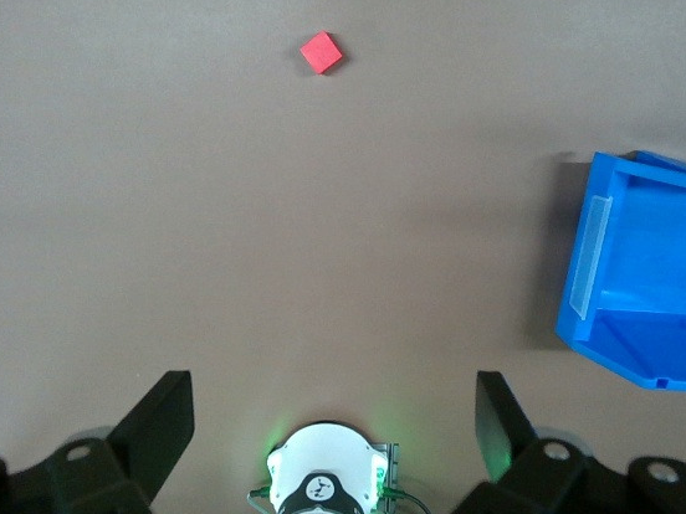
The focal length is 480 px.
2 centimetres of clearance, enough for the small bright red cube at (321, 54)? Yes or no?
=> no
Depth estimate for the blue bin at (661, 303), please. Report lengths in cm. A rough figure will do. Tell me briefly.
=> The depth of the blue bin at (661, 303) is 65 centimetres.
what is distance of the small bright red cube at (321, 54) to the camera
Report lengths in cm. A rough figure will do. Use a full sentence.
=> The small bright red cube at (321, 54) appears at a camera distance of 54 centimetres.
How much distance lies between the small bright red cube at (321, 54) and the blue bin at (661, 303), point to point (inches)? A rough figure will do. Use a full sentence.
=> The estimated distance from the blue bin at (661, 303) to the small bright red cube at (321, 54) is 22 inches.
